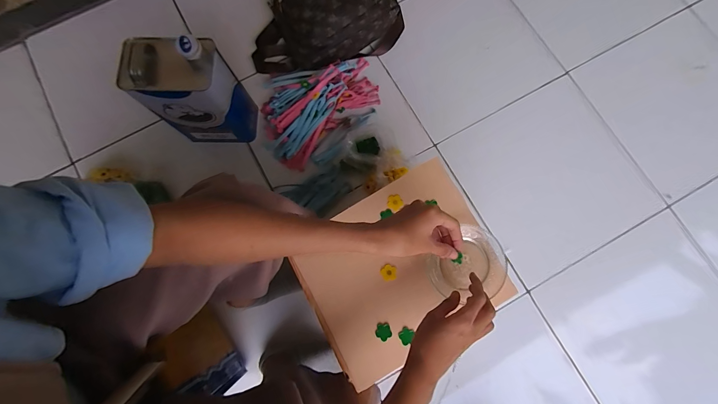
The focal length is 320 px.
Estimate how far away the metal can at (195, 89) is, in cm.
66.5
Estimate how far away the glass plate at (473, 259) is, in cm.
47.3
